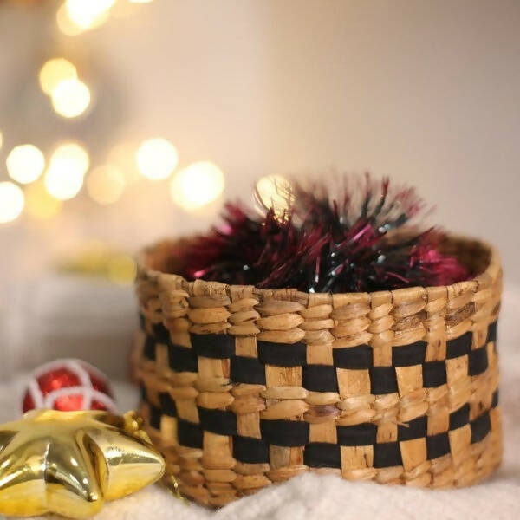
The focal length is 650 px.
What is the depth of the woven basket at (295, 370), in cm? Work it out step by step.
Edge pixels: (133, 370), (499, 370)
Real size ≈ 27.5 cm
Size in pixels = 499 - 133 = 366 px
Depth = focal length × real size / size in pixels = 650 × 27.5 / 366 = 48.8 cm
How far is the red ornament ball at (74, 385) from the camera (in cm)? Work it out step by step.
Edge pixels: (21, 397), (113, 394)
Real size ≈ 8.2 cm
Size in pixels = √((113 - 21)² + (397 - 394)²) = 92 px
Depth = focal length × real size / size in pixels = 650 × 8.2 / 92 = 57.9 cm
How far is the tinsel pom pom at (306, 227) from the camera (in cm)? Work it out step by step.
Edge pixels: (179, 272), (458, 261)
Real size ≈ 24.4 cm
Size in pixels = √((458 - 179)² + (272 - 261)²) = 279 px
Depth = focal length × real size / size in pixels = 650 × 24.4 / 279 = 56.8 cm
